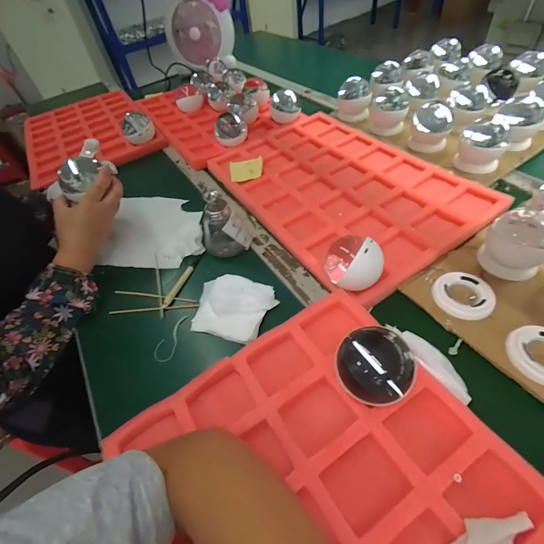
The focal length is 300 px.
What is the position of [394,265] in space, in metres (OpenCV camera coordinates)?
(0.178, -0.009, 0.441)

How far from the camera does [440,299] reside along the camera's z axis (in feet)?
1.315

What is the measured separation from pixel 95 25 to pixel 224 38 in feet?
5.316

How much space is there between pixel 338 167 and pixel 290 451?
51.4 cm

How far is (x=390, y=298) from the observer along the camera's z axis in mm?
425

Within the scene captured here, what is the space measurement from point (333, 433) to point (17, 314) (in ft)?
1.438

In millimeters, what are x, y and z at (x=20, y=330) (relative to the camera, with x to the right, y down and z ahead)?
(-340, 80, 410)

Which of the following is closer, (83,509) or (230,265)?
(83,509)

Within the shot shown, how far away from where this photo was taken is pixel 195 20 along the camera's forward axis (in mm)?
1059

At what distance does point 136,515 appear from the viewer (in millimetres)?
199

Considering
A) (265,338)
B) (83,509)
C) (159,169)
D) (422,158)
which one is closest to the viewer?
(83,509)

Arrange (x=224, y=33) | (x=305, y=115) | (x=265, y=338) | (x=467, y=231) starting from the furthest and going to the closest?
(x=224, y=33) → (x=305, y=115) → (x=467, y=231) → (x=265, y=338)

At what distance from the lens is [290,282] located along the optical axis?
1.515 ft

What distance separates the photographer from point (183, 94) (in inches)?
35.78

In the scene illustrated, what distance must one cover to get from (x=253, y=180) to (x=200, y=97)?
0.450 meters

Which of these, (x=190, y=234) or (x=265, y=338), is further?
(x=190, y=234)

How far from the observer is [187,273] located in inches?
19.51

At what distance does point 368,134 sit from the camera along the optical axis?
683mm

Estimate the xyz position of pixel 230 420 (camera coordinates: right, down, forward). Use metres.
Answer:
(-0.044, 0.158, 0.322)

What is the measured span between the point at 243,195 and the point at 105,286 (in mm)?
294

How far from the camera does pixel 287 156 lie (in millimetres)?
668

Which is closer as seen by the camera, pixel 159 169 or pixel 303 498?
pixel 303 498

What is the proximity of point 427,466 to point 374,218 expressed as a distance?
14.13 inches
